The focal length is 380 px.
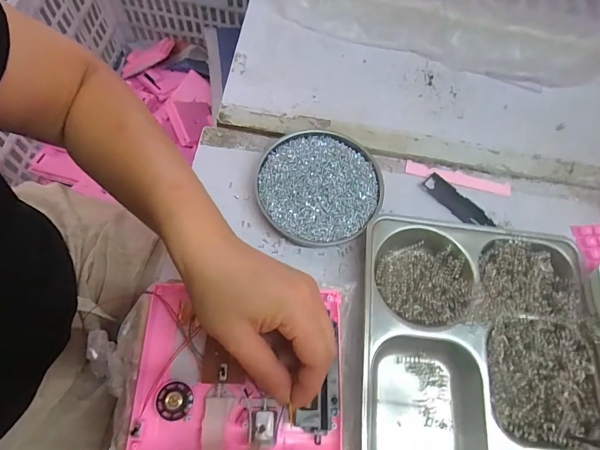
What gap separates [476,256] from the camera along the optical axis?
0.380 m

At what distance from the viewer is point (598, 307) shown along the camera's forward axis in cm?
35.0

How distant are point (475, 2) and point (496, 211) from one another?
0.998 feet

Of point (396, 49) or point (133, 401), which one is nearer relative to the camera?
point (133, 401)

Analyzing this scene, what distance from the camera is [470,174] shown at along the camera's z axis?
17.52 inches

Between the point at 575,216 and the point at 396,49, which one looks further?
the point at 396,49

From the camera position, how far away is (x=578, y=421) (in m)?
0.318

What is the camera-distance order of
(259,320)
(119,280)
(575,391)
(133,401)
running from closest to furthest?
(259,320) → (133,401) → (575,391) → (119,280)

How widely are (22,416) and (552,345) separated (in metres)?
0.487

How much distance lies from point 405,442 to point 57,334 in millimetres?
344

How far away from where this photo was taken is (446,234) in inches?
15.03

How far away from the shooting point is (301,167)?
1.325ft

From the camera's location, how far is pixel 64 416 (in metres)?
0.363

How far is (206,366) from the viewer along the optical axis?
0.311 metres

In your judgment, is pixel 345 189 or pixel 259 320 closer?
pixel 259 320

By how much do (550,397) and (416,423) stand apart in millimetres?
116

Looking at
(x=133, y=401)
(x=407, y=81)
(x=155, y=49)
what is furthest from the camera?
(x=155, y=49)

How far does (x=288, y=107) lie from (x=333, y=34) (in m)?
0.154

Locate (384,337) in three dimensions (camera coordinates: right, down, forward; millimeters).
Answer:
(76, 102, 340)

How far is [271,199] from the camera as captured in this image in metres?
0.394

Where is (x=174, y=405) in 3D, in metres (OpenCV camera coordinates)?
(-0.098, 0.141, 0.295)

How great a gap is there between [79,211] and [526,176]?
541 millimetres

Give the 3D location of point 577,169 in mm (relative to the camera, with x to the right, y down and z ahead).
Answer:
(338, -68, 458)
